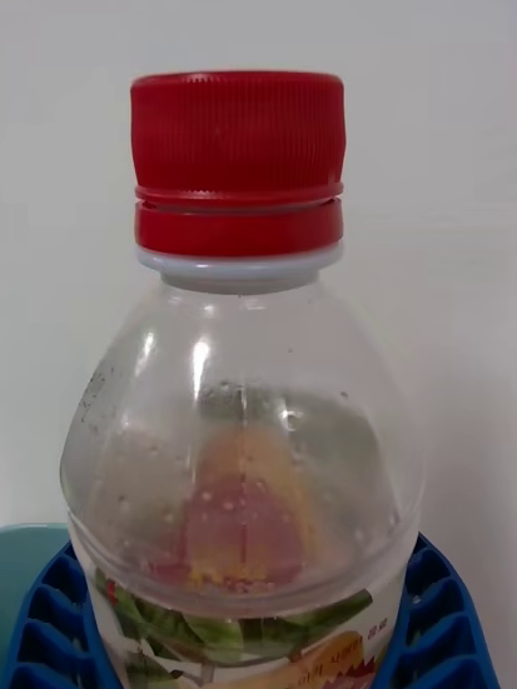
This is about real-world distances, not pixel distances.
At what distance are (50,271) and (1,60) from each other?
116 millimetres

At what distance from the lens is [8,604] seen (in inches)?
12.96

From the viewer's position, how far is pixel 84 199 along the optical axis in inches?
10.90

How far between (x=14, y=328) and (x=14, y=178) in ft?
0.357

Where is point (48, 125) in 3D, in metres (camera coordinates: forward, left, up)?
(0.269, 0.115, 0.120)

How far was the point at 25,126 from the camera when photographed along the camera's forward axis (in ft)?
0.899

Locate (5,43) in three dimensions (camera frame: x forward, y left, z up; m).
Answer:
(0.260, 0.134, 0.160)

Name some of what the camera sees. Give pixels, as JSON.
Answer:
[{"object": "red cap", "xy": [238, 163]}]

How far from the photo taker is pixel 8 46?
10.24 inches

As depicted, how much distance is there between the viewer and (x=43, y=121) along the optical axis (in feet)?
0.881

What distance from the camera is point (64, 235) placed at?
0.293 metres

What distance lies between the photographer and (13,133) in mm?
279

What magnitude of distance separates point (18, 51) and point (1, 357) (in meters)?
0.213

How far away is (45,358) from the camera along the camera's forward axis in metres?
0.343
